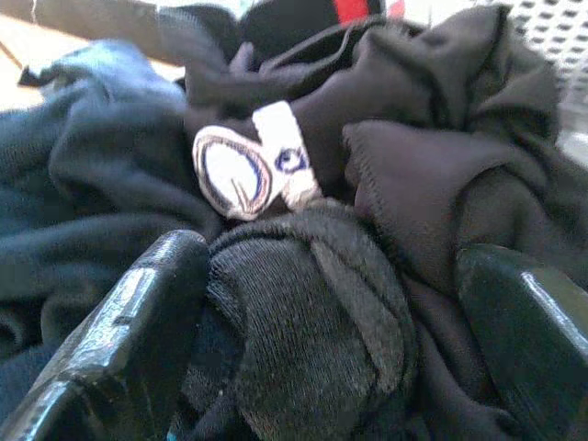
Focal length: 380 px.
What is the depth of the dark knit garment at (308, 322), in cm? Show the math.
Physical size ≈ 4.6 cm
Endpoints: (216, 321), (412, 324)
Size in the image = √((412 - 216)² + (324 - 321)²) = 196 px
Distance from the camera = focal length × physical size / size in the image = 380 × 4.6 / 196 = 8.9 cm
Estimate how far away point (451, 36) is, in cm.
13.5
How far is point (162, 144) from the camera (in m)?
0.155
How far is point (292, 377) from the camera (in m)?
0.081
